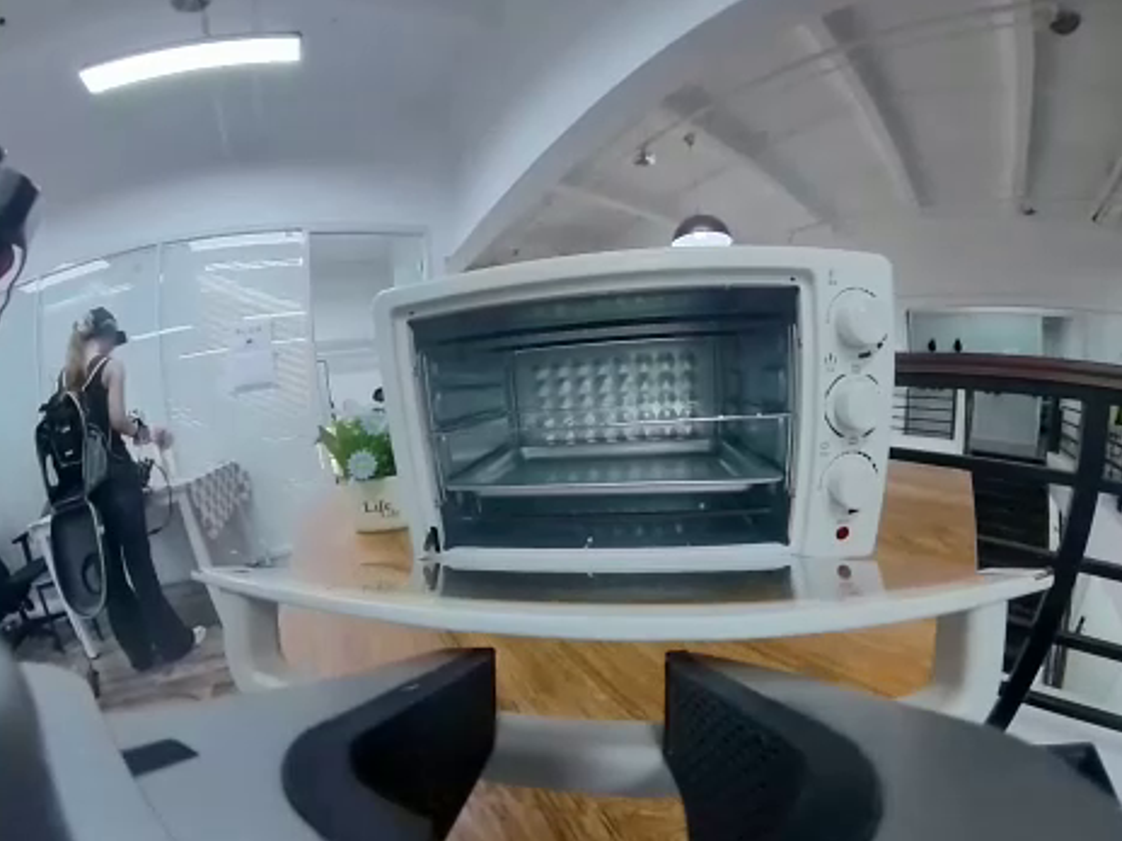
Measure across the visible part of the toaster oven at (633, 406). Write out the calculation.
True size: about 25.3 cm
Edges: (633, 252), (633, 569)
Size in the image = 569 - 252 = 317 px
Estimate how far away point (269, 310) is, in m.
2.085
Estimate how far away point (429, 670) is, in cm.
7.9
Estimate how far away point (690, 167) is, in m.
3.255
